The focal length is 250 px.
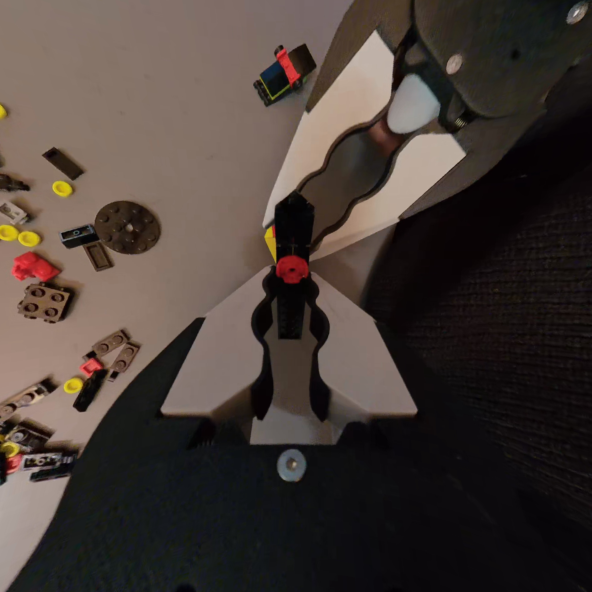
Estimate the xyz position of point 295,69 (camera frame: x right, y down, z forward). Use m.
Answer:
(0.000, -0.163, 0.179)

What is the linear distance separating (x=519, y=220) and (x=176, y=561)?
228 millimetres

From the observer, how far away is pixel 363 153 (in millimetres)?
233

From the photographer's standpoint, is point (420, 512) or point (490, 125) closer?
point (420, 512)

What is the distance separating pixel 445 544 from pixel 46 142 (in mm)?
225

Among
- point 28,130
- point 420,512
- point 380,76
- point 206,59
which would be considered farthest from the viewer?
point 206,59

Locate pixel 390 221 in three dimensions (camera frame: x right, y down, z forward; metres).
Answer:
(0.053, -0.042, 0.139)

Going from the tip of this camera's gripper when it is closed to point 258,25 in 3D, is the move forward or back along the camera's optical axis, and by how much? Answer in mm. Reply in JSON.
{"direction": "forward", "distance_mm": 36}

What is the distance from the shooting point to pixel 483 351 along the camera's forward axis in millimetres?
157

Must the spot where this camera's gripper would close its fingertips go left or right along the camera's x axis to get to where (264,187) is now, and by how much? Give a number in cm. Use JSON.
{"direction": "left", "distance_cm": 2.4}

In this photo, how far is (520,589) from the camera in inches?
1.44

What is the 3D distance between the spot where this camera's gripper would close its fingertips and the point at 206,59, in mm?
163

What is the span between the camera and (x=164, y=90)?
16.1cm

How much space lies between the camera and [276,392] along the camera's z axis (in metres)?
0.193

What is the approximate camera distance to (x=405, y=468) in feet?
0.163

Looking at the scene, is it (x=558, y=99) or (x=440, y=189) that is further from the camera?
(x=558, y=99)

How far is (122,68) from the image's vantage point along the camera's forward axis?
0.497 ft

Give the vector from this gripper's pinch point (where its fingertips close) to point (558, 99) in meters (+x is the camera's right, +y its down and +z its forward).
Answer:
(0.184, -0.124, 0.022)

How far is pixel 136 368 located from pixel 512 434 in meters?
0.223

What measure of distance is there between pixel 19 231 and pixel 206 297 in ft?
0.327

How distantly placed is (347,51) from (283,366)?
0.619 feet

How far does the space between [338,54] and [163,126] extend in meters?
0.116

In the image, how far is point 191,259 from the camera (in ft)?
0.551

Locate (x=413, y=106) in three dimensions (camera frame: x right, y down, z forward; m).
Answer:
(0.063, -0.101, 0.133)

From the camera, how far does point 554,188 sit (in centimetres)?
15.9

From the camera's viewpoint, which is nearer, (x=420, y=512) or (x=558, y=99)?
(x=420, y=512)

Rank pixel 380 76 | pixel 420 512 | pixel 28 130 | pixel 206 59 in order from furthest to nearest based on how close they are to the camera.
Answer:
pixel 206 59 → pixel 28 130 → pixel 380 76 → pixel 420 512
